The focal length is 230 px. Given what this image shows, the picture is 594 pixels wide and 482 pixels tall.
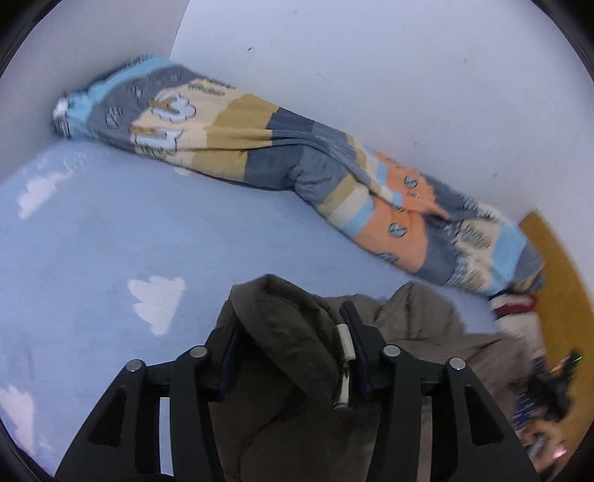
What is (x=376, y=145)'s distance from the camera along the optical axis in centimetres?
78.7

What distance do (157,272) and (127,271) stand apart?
43 mm

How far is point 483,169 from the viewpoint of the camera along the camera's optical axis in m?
0.725

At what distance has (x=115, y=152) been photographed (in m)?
0.362

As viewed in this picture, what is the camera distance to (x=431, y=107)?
2.073 feet

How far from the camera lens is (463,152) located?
70.8 centimetres

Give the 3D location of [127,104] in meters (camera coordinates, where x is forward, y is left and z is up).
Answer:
(0.327, 0.375, 0.321)

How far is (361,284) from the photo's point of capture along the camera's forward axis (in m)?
0.403

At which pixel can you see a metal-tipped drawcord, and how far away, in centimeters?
(345, 356), 7.5 centimeters

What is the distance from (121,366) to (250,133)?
1.385 ft

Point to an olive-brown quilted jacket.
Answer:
(297, 370)

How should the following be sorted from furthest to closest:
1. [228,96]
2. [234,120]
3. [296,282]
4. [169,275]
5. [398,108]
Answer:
[398,108] > [228,96] > [234,120] > [296,282] > [169,275]

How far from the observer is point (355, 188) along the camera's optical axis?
1.440 feet

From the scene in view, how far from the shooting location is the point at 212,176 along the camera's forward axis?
0.434m

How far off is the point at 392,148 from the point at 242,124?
2.077 ft

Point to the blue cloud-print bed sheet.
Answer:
(92,241)

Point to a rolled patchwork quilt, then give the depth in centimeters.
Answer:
[259,156], 40.6 centimeters

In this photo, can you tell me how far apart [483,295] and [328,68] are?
1.000 meters

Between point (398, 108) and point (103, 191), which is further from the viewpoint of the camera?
point (398, 108)

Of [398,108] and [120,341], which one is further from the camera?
[398,108]

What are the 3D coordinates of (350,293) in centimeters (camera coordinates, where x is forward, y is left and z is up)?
(37.7, -9.2, -7.7)
